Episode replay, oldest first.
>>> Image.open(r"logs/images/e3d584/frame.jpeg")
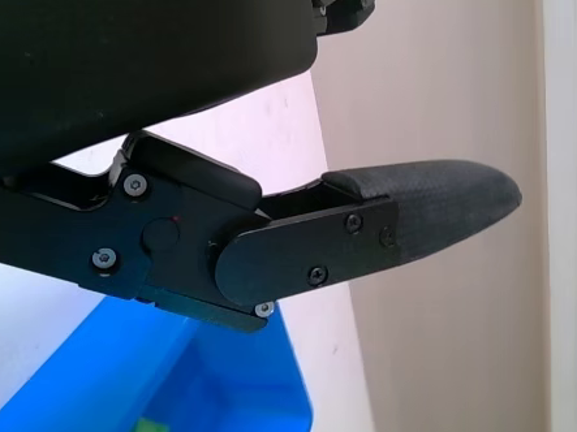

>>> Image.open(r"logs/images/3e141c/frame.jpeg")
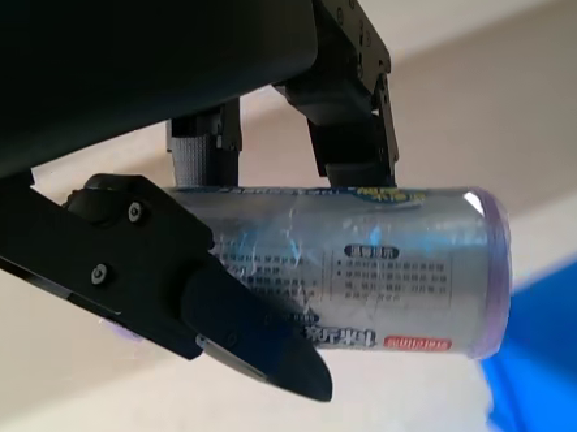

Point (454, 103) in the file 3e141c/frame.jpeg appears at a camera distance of 56.2 cm.
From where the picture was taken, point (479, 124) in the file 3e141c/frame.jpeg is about 56.3 cm away.
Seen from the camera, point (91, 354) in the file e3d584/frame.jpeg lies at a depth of 23.9 cm.
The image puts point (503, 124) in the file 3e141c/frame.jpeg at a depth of 56.4 cm.
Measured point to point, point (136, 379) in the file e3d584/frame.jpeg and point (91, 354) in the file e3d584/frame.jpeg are 3.6 cm apart.
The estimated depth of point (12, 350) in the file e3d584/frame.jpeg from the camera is 22.7 cm.
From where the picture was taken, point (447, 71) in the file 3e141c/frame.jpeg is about 56.1 cm away.
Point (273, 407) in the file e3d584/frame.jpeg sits 35.8 cm from the camera.
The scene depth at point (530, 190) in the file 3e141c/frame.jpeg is 56.6 cm.
